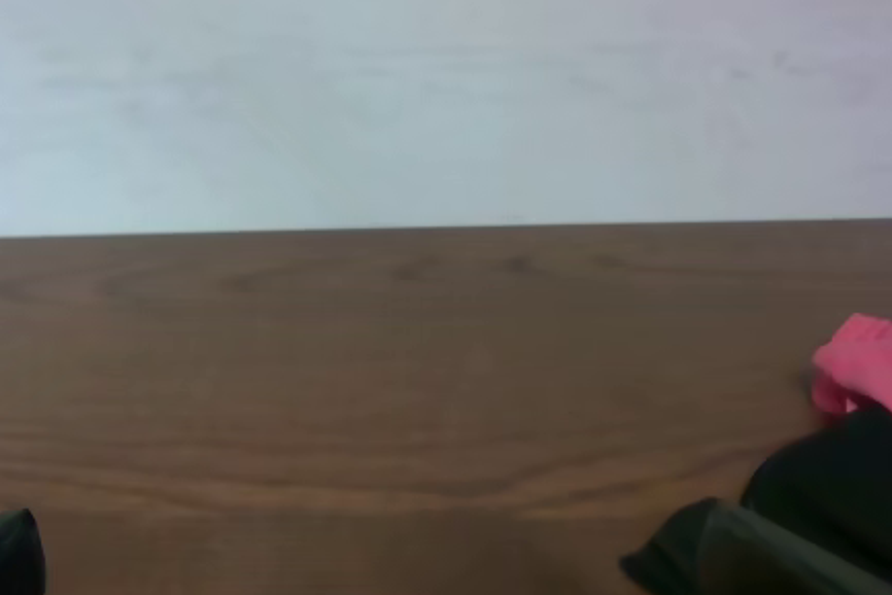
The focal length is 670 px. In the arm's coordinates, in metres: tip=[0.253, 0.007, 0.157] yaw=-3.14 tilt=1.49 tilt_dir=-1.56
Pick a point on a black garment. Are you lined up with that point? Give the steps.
Black garment: at (853, 488)
Spot straight below the gripper: below the image
Offset right in the image ~ 0.202 m
Offset up in the image ~ 0.152 m
Image right, in the arm's axes = (cos(yaw), sin(yaw)) = (cos(-3.14), sin(-3.14)) = (-1.000, -0.002)
Image up, in the arm's axes = (-sin(yaw), cos(yaw)) = (0.002, -1.000)
Move = offset right * image right + offset up * image up = 0.202 * (-1.000, -0.002) + 0.152 * (0.002, -1.000) = (-0.202, -0.152) m
Goal = tip + move = (0.253, 0.007) + (-0.202, -0.152) = (0.051, -0.145) m
Distance to move = sqrt((-0.202)**2 + (-0.152)**2) = 0.253 m
Lined up (within 0.02 m)? 0.253 >= 0.02, so no
